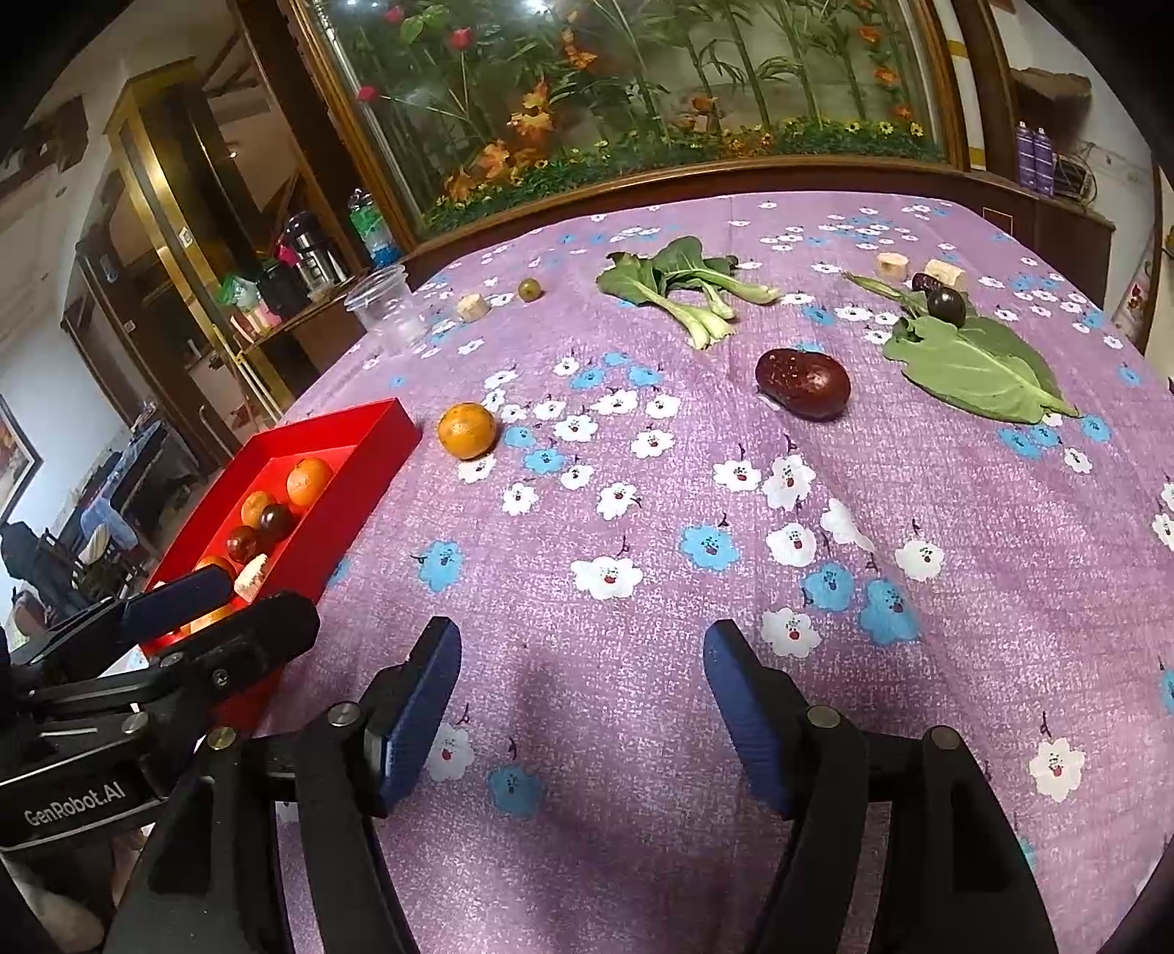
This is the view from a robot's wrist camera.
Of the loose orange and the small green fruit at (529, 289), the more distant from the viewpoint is the small green fruit.
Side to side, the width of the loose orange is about 4 cm.
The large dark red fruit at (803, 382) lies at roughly 18 cm from the camera.
